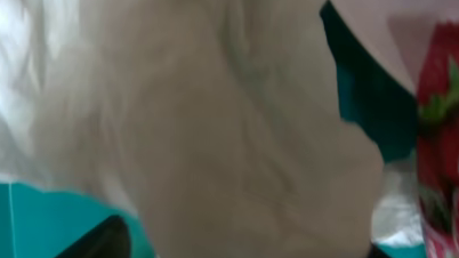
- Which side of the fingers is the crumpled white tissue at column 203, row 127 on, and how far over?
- Left by 0.005 meters.
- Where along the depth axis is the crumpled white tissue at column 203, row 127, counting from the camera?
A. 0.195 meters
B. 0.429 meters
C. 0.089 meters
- C
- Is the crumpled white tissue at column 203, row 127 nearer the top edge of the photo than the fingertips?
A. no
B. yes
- B
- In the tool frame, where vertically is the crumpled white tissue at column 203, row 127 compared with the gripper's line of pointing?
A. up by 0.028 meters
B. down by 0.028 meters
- A
